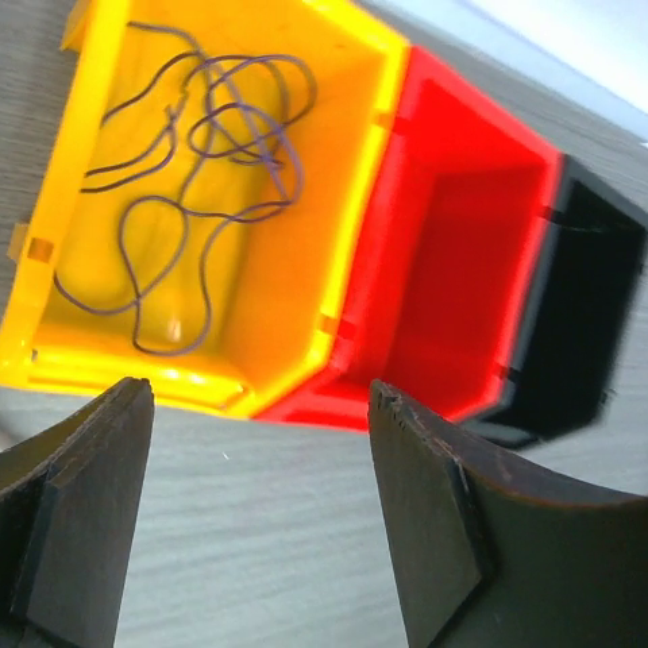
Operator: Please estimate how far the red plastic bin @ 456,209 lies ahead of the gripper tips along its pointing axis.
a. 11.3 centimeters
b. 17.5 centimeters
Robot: b. 17.5 centimeters
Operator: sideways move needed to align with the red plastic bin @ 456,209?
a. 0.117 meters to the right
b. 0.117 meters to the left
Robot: a. 0.117 meters to the right
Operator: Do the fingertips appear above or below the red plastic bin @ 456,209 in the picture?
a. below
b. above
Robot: a. below
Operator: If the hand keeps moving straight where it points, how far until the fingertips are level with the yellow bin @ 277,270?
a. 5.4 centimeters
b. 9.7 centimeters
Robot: b. 9.7 centimeters
